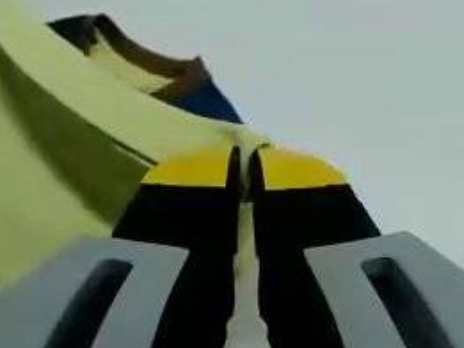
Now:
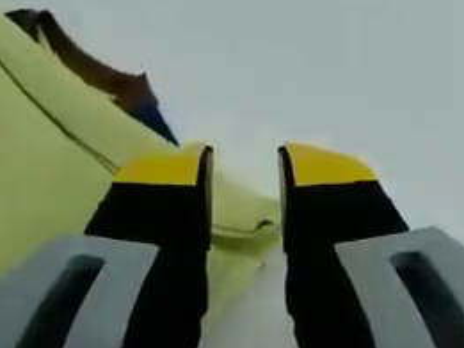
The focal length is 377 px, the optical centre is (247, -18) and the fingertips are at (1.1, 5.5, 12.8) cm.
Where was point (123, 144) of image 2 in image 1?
[164, 139]
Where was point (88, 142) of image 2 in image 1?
[127, 141]
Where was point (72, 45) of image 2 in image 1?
[129, 41]
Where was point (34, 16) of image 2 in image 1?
[91, 20]
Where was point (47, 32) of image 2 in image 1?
[105, 33]
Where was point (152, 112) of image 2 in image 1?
[208, 90]
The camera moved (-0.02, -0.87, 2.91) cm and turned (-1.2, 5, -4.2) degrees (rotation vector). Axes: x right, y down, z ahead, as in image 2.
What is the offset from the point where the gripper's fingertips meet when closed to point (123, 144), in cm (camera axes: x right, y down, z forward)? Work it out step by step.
In image 1: (164, 139)
Lens distortion: too large to triangulate
Depth by eye ≈ 18.7 cm
Right of the camera ≈ -6.8 cm
Down from the camera ≈ 9.0 cm
From the fingertips = (right, down, depth) - fingertips = (-6.8, 9.0, 18.7) - (1.1, 5.5, 12.8) = (-7.9, 3.5, 5.9) cm
Is that point where the fingertips would close? no
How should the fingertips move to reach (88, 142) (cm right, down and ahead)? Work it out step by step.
In image 1: (127, 141)
Lens distortion: too large to triangulate
Depth by eye ≈ 18.8 cm
Right of the camera ≈ -9.1 cm
Down from the camera ≈ 9.2 cm
From the fingertips = (right, down, depth) - fingertips = (-9.1, 9.2, 18.8) - (1.1, 5.5, 12.8) = (-10.2, 3.7, 6.0) cm
Is that point where the fingertips would close? no
